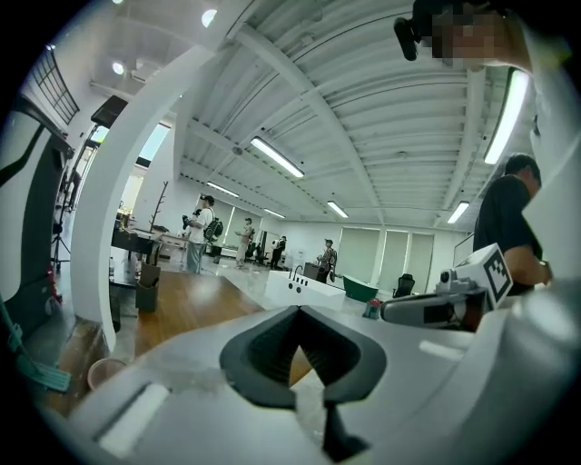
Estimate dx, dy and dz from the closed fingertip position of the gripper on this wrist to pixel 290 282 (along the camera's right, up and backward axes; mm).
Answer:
(-76, -785, -2280)

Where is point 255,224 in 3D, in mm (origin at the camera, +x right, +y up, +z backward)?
(-1332, 399, -4667)

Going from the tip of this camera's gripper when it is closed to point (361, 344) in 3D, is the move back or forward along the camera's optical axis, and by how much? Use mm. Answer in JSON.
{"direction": "back", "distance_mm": 55}

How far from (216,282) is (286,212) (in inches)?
167.11

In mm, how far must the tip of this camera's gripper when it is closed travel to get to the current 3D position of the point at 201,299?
725

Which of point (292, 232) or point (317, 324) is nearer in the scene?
point (317, 324)

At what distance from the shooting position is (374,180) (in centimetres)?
251.0

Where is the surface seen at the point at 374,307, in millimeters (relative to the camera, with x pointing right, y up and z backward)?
(1574, -1393, -2287)

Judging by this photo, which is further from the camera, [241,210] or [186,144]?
[241,210]

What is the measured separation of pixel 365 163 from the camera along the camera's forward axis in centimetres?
211.1

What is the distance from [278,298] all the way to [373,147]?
3.068 metres

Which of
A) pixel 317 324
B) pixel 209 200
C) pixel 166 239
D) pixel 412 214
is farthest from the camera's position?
pixel 166 239

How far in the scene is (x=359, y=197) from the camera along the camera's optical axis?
3.441 meters

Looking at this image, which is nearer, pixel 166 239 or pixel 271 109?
pixel 271 109

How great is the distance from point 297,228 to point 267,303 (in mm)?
3374

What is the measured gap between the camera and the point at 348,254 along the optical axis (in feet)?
15.273

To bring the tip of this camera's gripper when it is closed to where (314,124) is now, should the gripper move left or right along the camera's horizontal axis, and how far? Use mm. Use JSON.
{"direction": "right", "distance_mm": 285}

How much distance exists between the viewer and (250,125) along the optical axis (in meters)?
1.837

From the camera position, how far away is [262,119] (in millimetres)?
1683

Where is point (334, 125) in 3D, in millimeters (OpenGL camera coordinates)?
(512, 1395, -1421)

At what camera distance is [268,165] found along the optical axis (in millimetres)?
2869

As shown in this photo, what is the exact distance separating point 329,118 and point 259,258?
13.669 ft

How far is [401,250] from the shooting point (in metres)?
3.774

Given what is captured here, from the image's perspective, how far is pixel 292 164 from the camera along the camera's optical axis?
2.241m

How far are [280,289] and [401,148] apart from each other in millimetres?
3101

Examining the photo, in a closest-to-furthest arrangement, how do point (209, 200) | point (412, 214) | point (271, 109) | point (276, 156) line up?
1. point (271, 109)
2. point (276, 156)
3. point (209, 200)
4. point (412, 214)

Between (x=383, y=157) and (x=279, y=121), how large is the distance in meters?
1.740
